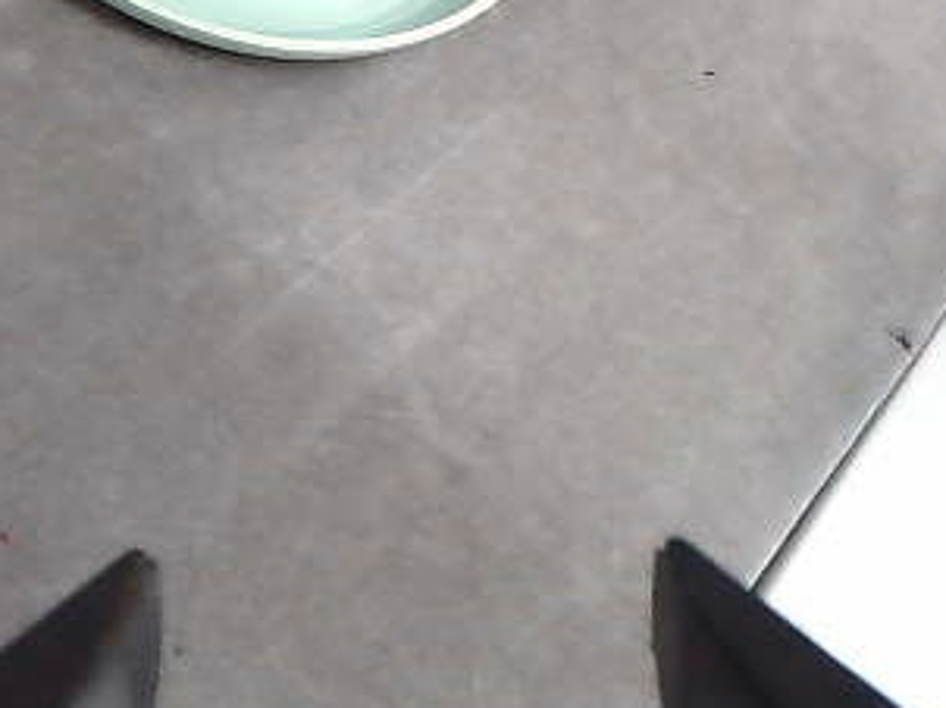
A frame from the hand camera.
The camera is 13.0 inches above the work surface.
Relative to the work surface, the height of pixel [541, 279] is 0.0 inches.
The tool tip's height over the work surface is 8.5 inches.
